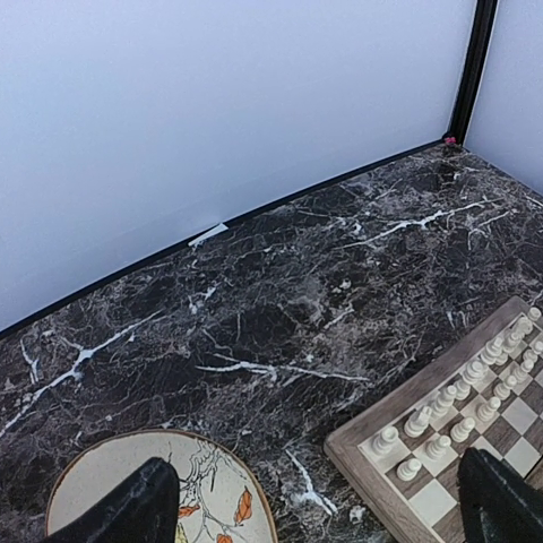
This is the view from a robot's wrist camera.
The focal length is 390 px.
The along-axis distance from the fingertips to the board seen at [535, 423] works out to 16.1 centimeters.
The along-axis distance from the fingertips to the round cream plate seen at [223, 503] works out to 10.9 centimeters.
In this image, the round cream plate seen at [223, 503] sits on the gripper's left.
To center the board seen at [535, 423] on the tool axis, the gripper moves 21.0 centimeters to the right and 16.8 centimeters down.
